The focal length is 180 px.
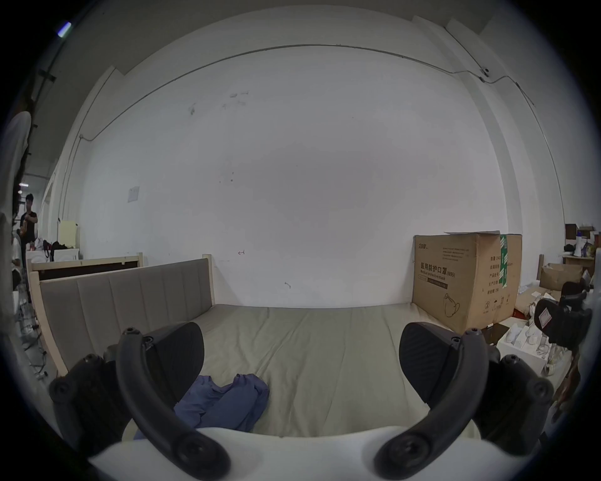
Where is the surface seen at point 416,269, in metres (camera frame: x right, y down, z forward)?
(0.845, 0.209, 1.119)

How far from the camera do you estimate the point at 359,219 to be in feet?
3.865

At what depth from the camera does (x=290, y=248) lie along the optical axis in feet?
3.985

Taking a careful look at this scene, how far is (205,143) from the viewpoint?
1.272m

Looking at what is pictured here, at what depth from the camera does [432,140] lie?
1105 millimetres

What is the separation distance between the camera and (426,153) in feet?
3.660

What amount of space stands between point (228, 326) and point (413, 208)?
1458 mm

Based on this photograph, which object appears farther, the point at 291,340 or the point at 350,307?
the point at 350,307

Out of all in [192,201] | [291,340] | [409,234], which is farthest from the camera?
[192,201]

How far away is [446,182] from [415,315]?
1.090 metres

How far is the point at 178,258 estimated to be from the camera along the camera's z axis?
128.1 centimetres

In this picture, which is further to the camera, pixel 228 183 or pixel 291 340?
pixel 228 183

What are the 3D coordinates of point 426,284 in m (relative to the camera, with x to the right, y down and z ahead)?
(0.831, 0.283, 0.963)

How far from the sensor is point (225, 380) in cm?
44.3

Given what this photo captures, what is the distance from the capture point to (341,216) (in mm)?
1188

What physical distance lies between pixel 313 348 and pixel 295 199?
0.925m

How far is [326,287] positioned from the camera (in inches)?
47.04

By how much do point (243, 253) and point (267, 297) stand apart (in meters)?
0.361

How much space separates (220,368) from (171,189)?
1.511m

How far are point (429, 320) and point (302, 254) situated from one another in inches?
36.04

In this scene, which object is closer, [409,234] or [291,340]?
[291,340]

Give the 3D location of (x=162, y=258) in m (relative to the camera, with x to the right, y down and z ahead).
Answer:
(-1.254, 0.159, 1.297)

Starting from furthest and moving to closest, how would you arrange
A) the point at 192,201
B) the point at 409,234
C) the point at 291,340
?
the point at 192,201 > the point at 409,234 > the point at 291,340
